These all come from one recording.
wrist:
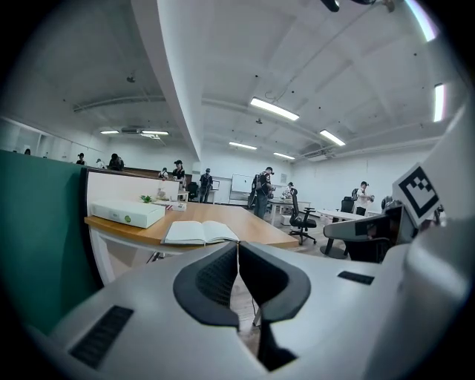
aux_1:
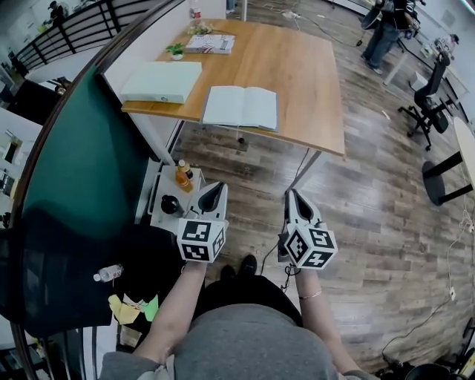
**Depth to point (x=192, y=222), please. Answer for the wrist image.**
1.7 ft

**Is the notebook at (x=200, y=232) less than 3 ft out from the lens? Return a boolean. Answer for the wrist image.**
True

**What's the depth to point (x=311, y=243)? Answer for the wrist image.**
6.5 ft

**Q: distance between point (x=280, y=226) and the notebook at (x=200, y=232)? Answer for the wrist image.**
10.3 ft

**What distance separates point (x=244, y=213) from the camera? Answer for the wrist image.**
3.3 ft

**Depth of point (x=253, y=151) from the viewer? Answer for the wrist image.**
19.4 ft

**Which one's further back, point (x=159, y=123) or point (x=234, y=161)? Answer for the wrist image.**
Point (x=234, y=161)

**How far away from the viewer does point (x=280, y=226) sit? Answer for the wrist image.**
10.0 ft

